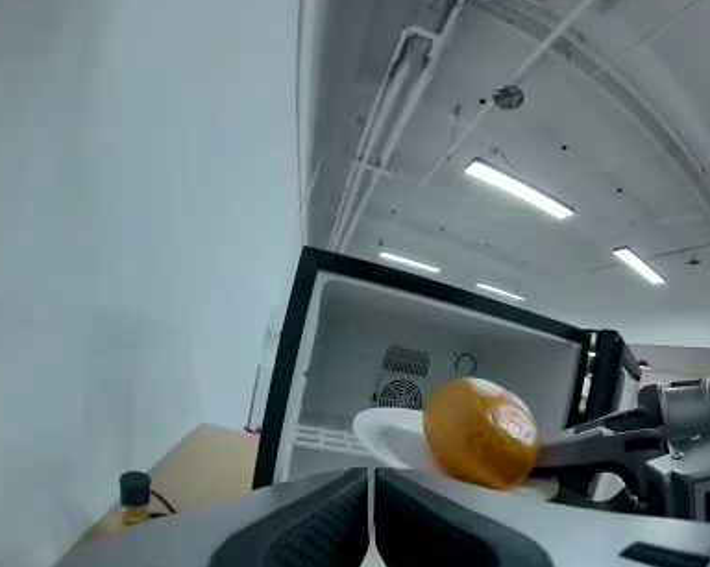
Query: Point to the orange. Not visible? Then just say absent.
Result: (479, 433)
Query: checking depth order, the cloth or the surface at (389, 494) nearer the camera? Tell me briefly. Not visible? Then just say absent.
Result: absent
